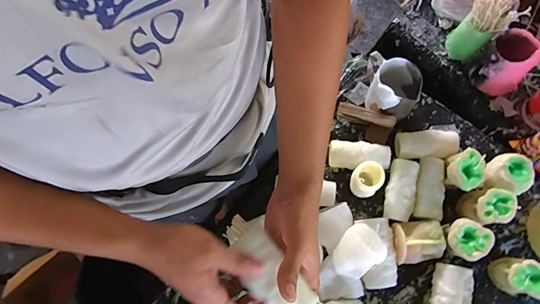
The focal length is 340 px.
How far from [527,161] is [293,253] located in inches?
19.01

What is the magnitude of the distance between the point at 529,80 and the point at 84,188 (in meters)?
0.813

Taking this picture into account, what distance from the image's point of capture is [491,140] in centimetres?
64.8

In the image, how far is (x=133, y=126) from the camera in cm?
31.2

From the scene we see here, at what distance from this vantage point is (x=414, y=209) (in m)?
0.601

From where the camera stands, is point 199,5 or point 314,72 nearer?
point 199,5

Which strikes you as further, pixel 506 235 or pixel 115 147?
pixel 506 235

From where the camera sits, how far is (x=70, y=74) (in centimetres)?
25.5

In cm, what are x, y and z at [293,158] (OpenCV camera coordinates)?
(2.9, 0.8, 39.4)

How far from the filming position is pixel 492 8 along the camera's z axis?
56.7 centimetres

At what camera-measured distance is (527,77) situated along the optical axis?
66.5 cm

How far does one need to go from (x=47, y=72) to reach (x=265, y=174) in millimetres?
441

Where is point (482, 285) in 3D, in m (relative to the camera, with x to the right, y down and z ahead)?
(0.389, 0.243, 0.577)

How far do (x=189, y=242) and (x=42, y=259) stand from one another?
1.216 metres

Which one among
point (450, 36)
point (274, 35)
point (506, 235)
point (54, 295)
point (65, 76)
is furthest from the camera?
point (54, 295)

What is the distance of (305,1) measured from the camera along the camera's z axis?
0.359m

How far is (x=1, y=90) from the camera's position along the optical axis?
0.775 ft

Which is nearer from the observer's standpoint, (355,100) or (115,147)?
(115,147)

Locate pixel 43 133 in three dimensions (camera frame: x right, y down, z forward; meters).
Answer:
(-0.189, -0.015, 0.315)

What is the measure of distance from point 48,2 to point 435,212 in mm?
597

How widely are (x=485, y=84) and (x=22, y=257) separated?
1.530 m

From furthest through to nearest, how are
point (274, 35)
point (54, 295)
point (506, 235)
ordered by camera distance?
point (54, 295)
point (506, 235)
point (274, 35)

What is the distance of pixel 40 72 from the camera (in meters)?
0.242
